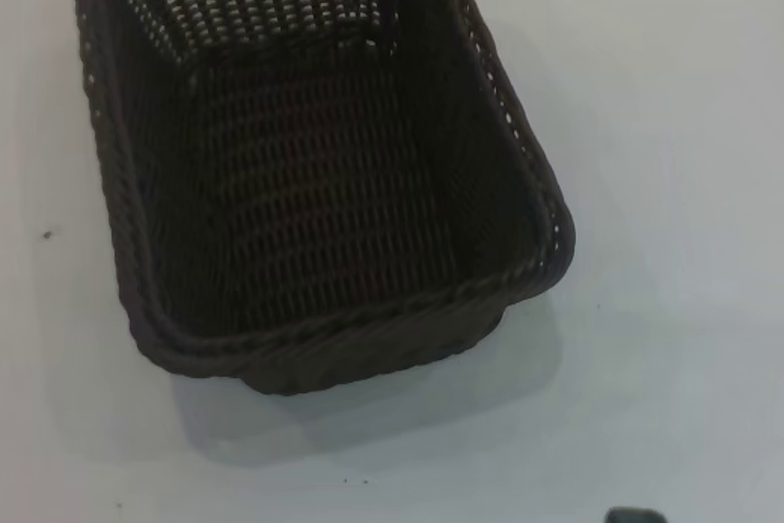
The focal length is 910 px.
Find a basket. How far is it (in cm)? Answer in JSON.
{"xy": [336, 207], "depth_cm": 52.0}
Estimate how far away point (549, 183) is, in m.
0.41
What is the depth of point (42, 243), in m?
0.51
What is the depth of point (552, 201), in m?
0.40
